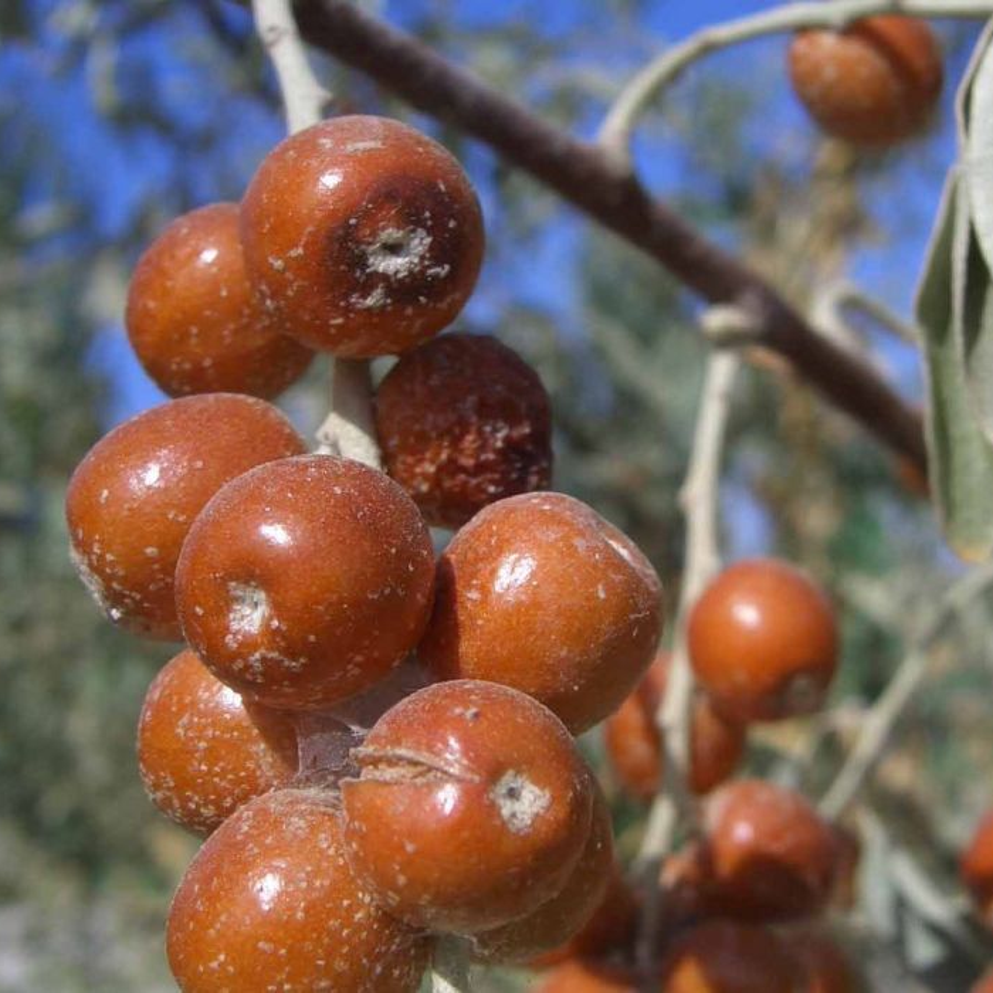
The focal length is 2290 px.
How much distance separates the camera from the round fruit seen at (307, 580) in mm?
107 mm

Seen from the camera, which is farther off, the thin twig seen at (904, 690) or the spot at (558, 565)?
the thin twig seen at (904, 690)

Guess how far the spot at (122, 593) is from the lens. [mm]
116 mm

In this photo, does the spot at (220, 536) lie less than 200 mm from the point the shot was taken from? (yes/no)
yes

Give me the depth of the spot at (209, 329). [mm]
124 mm

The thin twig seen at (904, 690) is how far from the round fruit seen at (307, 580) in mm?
78 mm

